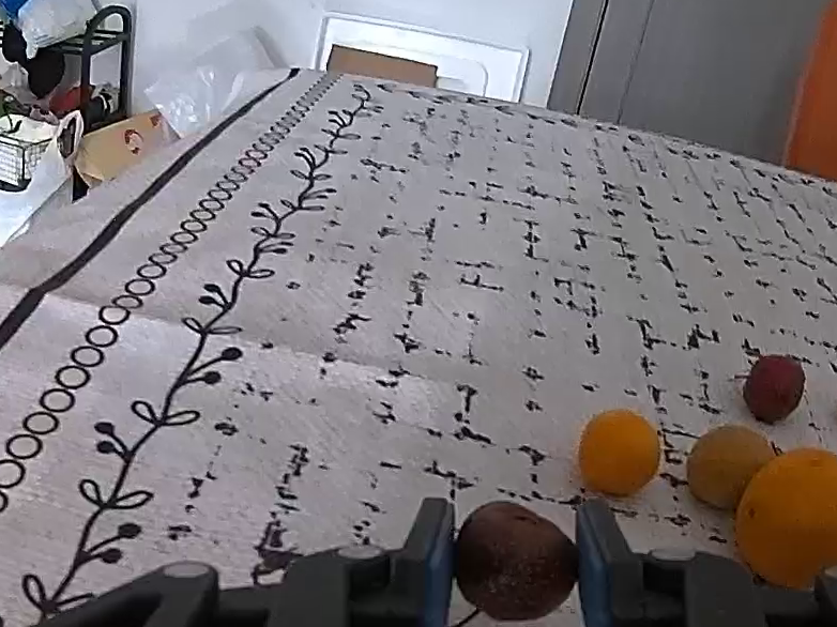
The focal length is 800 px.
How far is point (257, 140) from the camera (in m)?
0.398
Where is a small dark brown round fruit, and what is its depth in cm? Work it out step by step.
Position in the image: (513, 553)
Edge pixels: (485, 612), (541, 516)
Size in the image = √((541 − 485)² + (612 − 516)²) = 111 px
True size ≈ 1.9 cm
Distance = focal length × true size ÷ size in the image = 800 × 1.9 ÷ 111 = 13.7 cm
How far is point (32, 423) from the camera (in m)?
0.194
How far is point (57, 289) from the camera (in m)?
0.246
